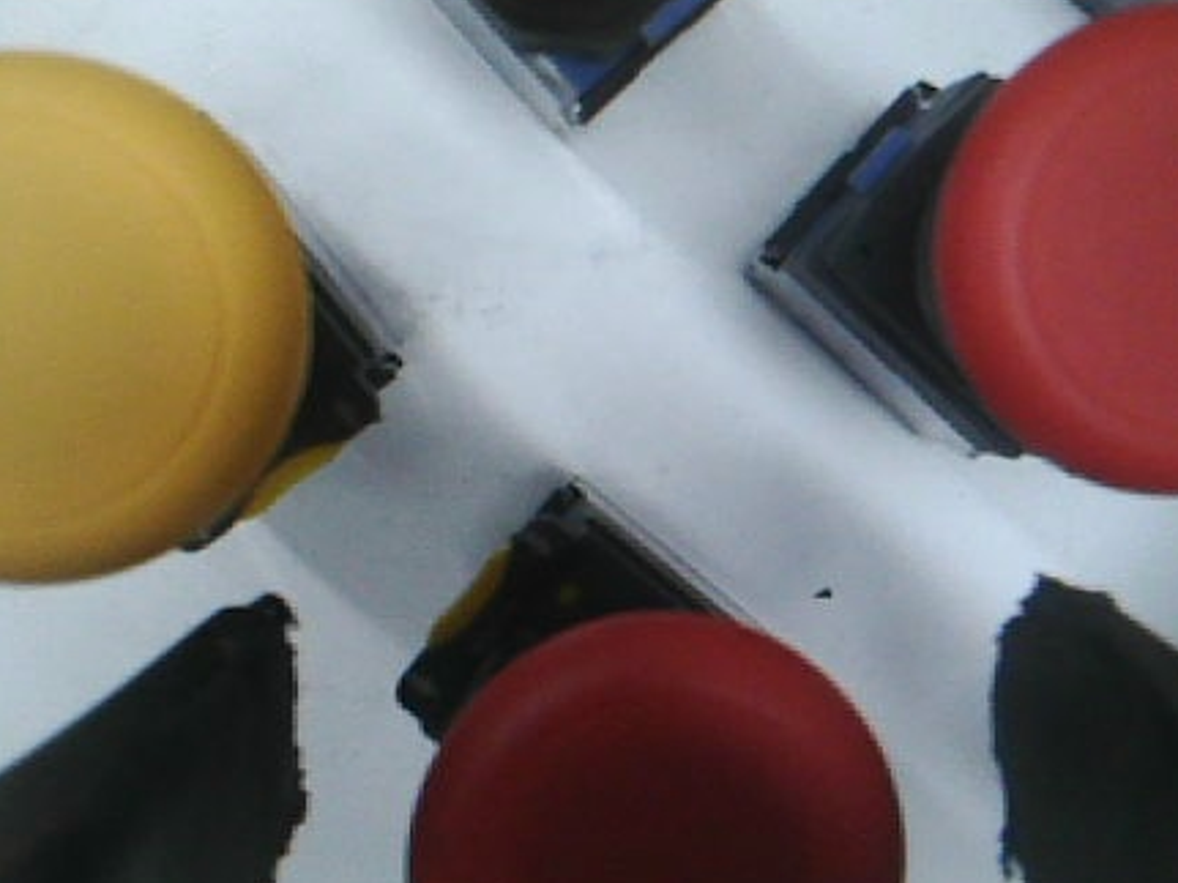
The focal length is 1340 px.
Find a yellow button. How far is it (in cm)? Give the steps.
Position in the image: (42, 282)
Edge pixels: (40, 56), (40, 578)
Apparent size = 578 − 56 = 522 px
Real size ≈ 3.7 cm
Distance from the camera = focal length × real size ÷ apparent size = 1340 × 3.7 ÷ 522 = 9.5 cm
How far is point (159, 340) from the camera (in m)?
0.095
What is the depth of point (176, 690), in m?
0.098
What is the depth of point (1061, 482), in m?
0.181
